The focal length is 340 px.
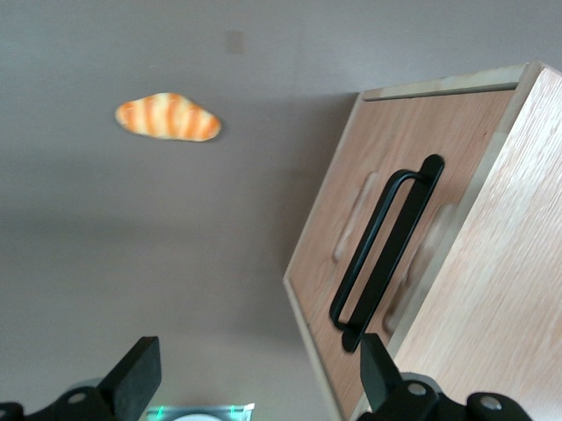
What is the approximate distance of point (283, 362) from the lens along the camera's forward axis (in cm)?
65.1

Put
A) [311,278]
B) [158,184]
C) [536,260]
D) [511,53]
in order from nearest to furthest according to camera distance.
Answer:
1. [536,260]
2. [311,278]
3. [158,184]
4. [511,53]

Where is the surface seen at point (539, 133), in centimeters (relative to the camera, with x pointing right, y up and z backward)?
(17.7, 5.6, -23.4)

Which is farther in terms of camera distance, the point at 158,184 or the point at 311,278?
the point at 158,184

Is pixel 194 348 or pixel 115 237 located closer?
pixel 115 237

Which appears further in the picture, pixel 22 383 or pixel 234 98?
pixel 22 383

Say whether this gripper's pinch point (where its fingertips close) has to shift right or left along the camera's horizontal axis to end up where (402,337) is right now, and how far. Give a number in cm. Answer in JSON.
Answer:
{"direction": "right", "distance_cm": 10.7}

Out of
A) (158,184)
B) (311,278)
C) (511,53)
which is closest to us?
(311,278)

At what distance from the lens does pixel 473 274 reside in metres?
0.260

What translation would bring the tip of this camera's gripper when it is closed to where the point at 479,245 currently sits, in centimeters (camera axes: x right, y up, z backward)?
(15.9, 3.0, -8.9)

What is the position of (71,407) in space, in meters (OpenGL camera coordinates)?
(-0.060, -0.054, -0.096)

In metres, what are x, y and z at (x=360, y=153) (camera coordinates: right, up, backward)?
(0.102, 0.081, -0.449)

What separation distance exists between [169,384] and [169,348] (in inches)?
3.12

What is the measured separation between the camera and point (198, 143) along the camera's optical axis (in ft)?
1.656

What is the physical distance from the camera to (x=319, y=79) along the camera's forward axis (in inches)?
19.93

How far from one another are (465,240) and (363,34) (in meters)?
0.379

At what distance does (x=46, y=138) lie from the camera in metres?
0.473

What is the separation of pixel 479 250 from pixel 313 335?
21.7cm

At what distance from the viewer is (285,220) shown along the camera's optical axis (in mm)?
563

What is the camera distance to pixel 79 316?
556mm

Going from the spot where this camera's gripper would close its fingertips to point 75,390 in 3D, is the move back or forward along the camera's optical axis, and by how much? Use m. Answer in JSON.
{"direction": "back", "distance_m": 0.062}

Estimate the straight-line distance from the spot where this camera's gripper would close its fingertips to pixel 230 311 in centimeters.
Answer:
45.8

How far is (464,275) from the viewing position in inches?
10.19

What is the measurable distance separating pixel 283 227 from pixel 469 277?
33.9 centimetres

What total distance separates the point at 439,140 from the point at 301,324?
273 mm

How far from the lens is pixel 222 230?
1.806 feet

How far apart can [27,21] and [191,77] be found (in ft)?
0.679
